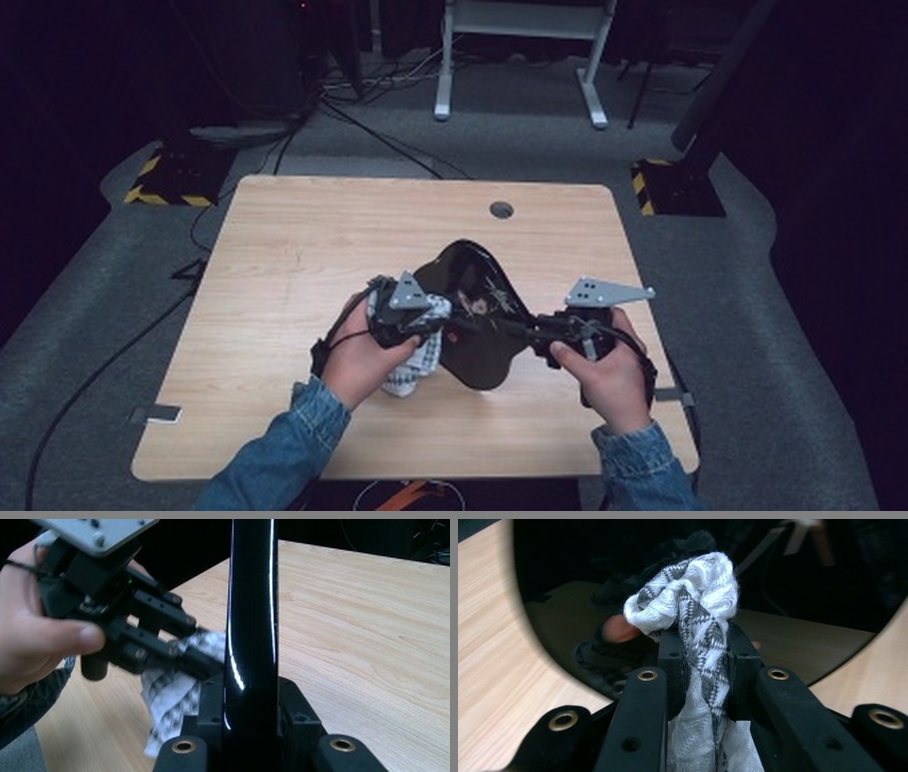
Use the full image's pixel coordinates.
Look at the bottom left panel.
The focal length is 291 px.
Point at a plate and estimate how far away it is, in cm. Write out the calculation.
Pixel: (250, 619)
Edge pixels: (226, 668), (276, 668)
Apparent span = 276 − 226 = 50 px
Real span ≈ 1.4 cm
Distance = focal length × real span / apparent span = 291 × 1.4 / 50 = 8.1 cm
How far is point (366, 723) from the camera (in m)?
0.277
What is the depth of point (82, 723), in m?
0.377
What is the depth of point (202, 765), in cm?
6.4
